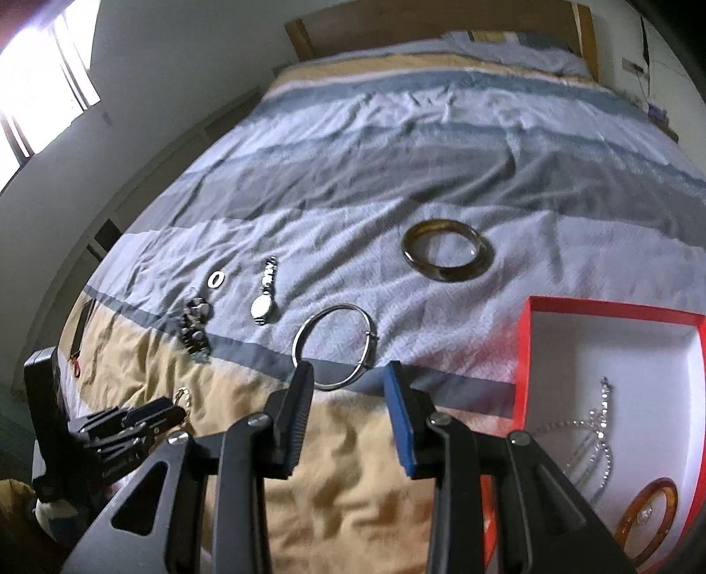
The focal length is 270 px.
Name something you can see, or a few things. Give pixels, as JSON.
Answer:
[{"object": "red box", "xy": [608, 318]}, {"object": "amber bangle", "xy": [646, 512]}, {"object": "plain silver bangle", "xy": [335, 345]}, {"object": "crystal necklace", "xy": [593, 424]}, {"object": "red cord", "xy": [76, 368]}, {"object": "brown bangle", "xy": [448, 256]}]

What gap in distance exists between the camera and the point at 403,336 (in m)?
0.192

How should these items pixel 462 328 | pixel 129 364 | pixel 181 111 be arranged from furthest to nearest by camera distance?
1. pixel 181 111
2. pixel 129 364
3. pixel 462 328

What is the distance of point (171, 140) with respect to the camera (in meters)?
1.100

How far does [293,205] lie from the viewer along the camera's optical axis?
1.123ft

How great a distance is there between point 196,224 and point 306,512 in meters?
0.462

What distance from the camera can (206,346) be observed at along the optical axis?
9.97 inches

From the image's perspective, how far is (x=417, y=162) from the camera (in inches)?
12.83

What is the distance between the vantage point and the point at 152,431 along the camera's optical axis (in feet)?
0.530

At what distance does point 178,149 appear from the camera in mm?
1160

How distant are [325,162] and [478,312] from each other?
0.337m

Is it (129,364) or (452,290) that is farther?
(129,364)

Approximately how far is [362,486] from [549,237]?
0.852ft

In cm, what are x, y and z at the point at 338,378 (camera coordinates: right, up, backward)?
(-0.8, -5.8, -19.0)

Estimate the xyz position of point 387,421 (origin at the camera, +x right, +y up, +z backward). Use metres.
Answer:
(0.024, -0.079, -0.157)

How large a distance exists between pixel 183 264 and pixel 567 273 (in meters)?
0.475

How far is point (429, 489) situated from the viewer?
123 millimetres

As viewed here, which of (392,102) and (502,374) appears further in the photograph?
(392,102)
